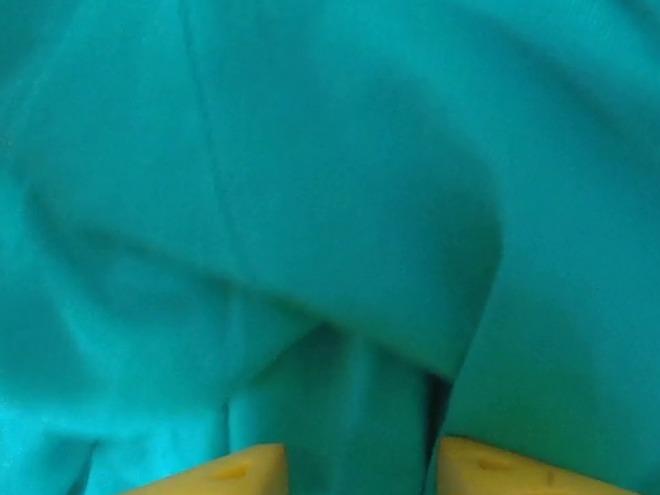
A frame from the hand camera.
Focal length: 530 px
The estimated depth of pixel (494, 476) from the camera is 0.07 meters.
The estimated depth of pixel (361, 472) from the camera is 0.09 meters.
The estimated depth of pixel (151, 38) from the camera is 0.09 meters.
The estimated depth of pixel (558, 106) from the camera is 0.07 meters.
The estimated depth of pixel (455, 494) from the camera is 0.08 meters.
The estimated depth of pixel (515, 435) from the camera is 0.08 meters.
